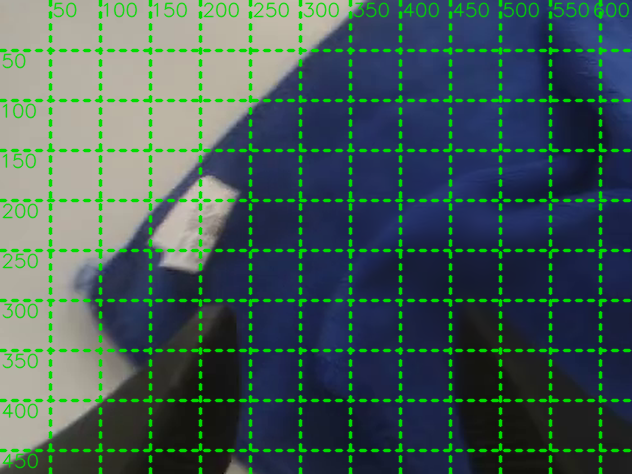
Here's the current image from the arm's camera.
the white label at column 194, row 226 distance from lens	0.204 metres
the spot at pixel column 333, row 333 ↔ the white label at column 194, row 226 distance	0.056 metres
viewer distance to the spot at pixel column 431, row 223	0.218 metres
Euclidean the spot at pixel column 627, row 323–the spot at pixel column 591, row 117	0.076 metres
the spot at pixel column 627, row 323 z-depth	0.225 metres
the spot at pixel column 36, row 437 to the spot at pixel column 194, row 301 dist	0.057 metres
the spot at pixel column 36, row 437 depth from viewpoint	0.194 metres
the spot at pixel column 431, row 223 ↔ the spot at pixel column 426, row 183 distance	0.015 metres
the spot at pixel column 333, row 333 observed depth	0.208 metres
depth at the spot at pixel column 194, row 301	0.202 metres
